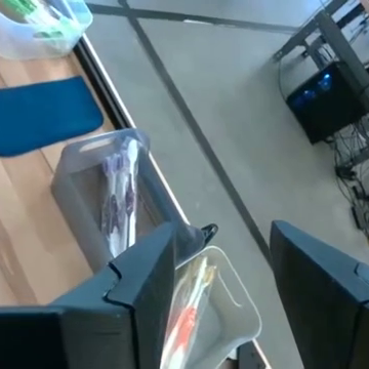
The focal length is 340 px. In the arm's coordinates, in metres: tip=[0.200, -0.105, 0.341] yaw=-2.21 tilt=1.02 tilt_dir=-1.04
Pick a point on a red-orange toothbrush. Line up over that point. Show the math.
Red-orange toothbrush: at (192, 303)
Where the gripper would land: (35, 340)
Gap right in the image: about 0.172 m
Gap up in the image: about 0.050 m
Image right, in the arm's axes = (cos(yaw), sin(yaw)) = (cos(-2.21), sin(-2.21)) = (-0.597, -0.803)
Image up, in the arm's axes = (-sin(yaw), cos(yaw)) = (0.803, -0.597)
Move = gap right * image right + gap up * image up = 0.172 * (-0.597, -0.803) + 0.050 * (0.803, -0.597) = (-0.063, -0.168) m
New position = tip + move = (0.200, -0.105) + (-0.063, -0.168) = (0.137, -0.273) m
Distance to move = sqrt((-0.063)^2 + (-0.168)^2) = 0.179 m
Lined up already (within 0.02 m)? 0.179 >= 0.02, so no
